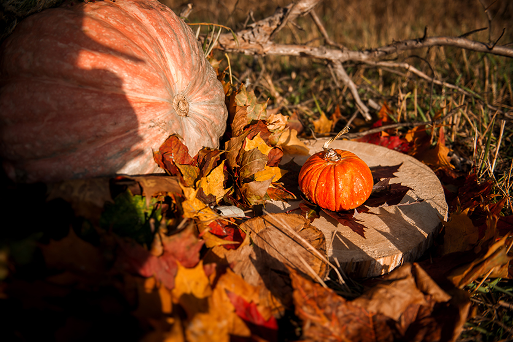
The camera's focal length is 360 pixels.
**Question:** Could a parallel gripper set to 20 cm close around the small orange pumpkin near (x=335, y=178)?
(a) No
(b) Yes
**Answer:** b

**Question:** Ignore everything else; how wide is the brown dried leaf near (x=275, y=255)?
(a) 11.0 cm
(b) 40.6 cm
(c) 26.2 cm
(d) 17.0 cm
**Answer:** a

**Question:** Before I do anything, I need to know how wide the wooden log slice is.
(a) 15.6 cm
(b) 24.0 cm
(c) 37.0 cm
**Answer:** b

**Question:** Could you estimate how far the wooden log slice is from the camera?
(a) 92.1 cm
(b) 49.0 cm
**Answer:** b

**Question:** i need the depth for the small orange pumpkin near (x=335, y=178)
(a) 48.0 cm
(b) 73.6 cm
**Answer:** a

